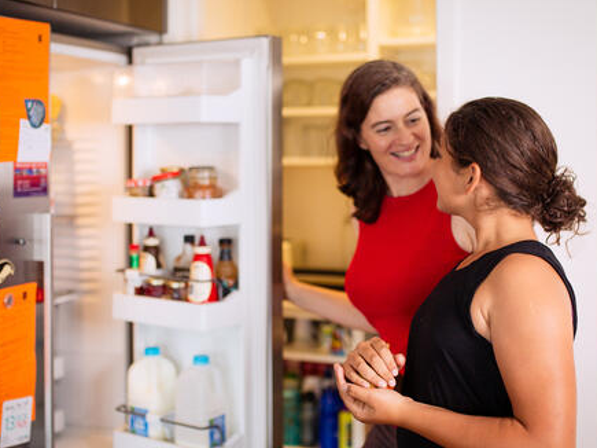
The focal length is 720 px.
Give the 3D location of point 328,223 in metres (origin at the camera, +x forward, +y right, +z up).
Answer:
(3.58, 0.15, 0.00)

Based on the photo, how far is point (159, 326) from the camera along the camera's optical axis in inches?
84.7

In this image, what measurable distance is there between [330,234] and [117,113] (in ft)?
5.57

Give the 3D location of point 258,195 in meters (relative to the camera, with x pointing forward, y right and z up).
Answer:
(2.02, -0.11, 0.08)

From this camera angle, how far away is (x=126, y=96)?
213 cm

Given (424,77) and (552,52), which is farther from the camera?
(424,77)

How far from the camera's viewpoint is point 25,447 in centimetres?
176

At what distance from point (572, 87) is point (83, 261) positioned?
1.55 meters

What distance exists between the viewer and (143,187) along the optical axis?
2.05 meters

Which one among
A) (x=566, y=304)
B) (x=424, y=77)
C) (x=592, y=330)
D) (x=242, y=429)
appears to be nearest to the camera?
(x=566, y=304)

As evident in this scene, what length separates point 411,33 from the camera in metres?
3.14

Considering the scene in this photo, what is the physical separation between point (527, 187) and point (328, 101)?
7.03 ft

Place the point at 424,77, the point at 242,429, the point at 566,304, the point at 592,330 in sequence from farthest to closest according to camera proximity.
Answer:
the point at 424,77, the point at 242,429, the point at 592,330, the point at 566,304

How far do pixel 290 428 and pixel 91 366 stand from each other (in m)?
1.07

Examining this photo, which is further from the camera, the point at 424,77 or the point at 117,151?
the point at 424,77

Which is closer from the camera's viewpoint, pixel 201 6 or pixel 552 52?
pixel 552 52

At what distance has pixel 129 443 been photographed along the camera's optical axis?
6.70 feet

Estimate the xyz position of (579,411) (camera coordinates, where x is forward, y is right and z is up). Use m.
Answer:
(1.75, 0.68, -0.46)

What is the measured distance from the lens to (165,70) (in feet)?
6.88

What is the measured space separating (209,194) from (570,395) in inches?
44.9

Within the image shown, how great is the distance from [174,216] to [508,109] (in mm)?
984

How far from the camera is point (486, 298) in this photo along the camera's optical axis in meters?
1.21

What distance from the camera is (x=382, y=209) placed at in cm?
198
